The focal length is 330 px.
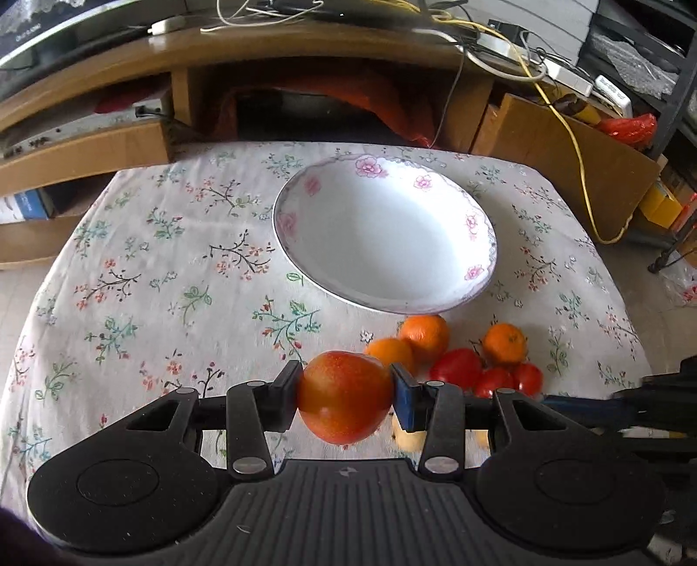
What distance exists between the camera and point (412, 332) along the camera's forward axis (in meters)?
0.204

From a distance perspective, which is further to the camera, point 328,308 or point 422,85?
point 422,85

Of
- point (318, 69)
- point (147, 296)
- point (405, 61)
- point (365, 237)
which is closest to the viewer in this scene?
point (147, 296)

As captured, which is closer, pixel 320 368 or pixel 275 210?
pixel 320 368

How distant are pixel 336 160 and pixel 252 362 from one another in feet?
0.654

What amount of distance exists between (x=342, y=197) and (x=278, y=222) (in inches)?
3.34

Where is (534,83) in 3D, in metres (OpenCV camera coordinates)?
(0.263, -0.297, 0.331)

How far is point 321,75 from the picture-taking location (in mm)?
388

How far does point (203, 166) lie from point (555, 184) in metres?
0.508

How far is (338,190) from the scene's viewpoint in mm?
294

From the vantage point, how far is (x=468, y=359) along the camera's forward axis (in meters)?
0.196

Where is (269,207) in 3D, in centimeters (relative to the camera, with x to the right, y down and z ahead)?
(-7.3, -8.1, 29.2)

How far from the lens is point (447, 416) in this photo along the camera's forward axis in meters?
0.081

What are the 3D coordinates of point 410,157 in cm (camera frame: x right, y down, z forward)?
(7.6, -16.6, 36.7)

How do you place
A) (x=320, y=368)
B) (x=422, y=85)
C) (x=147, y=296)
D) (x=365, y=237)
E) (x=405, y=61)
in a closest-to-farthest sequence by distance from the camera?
(x=320, y=368), (x=147, y=296), (x=365, y=237), (x=405, y=61), (x=422, y=85)

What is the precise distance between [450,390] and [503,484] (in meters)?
0.048

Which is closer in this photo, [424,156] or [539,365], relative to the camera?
[539,365]

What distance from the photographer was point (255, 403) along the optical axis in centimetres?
8.9

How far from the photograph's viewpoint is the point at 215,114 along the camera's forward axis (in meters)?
0.360

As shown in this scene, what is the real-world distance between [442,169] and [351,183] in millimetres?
136

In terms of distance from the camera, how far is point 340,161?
293 millimetres

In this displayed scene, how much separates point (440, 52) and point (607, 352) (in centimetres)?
37.8

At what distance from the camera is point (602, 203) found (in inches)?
17.69
